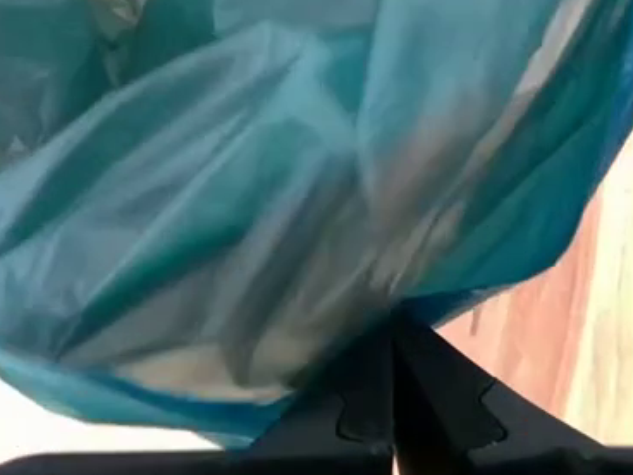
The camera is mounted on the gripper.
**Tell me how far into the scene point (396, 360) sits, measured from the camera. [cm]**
8.4

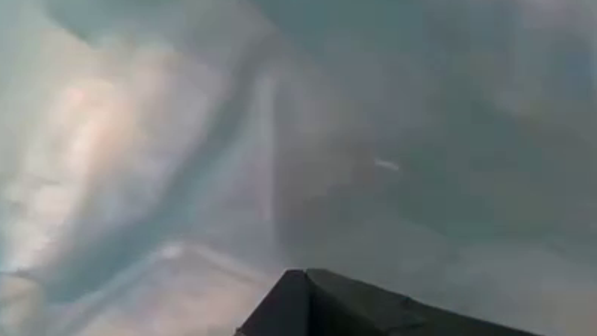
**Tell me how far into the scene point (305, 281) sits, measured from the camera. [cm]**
9.7

